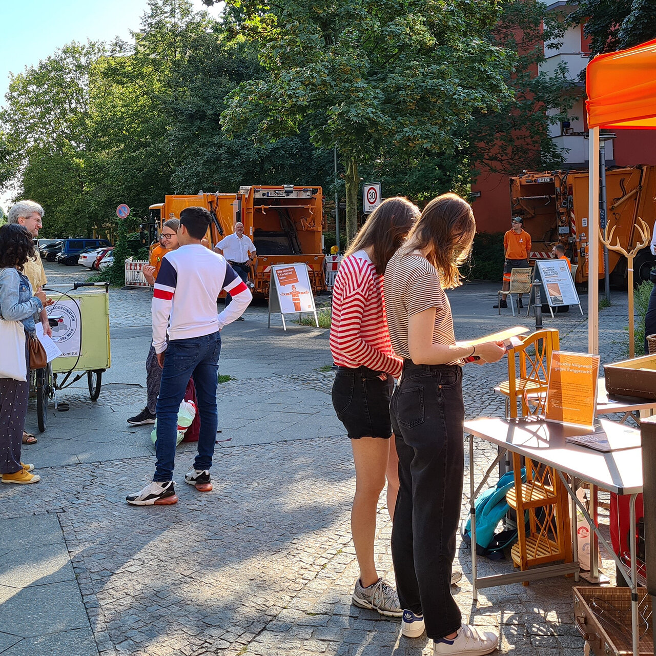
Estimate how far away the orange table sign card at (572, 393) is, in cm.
357.4
